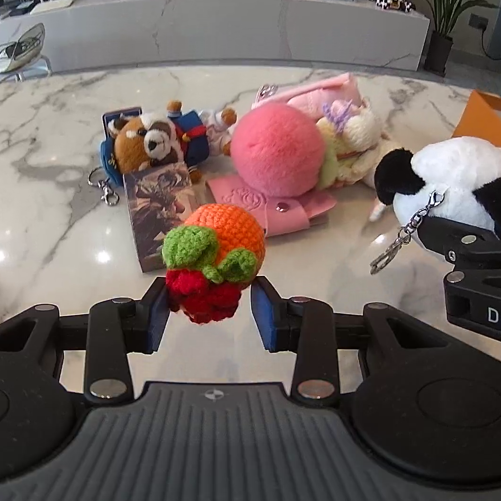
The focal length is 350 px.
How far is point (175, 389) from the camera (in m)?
0.061
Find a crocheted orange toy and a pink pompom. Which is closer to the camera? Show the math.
Crocheted orange toy: at (212, 256), depth: about 13.6 cm
Pink pompom: at (278, 146), depth: about 26.2 cm
Comparison: 13.6 < 26.2
Answer: crocheted orange toy
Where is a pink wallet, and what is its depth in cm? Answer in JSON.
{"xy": [278, 215], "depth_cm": 28.8}
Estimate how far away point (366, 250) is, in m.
0.288
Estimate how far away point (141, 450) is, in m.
0.044
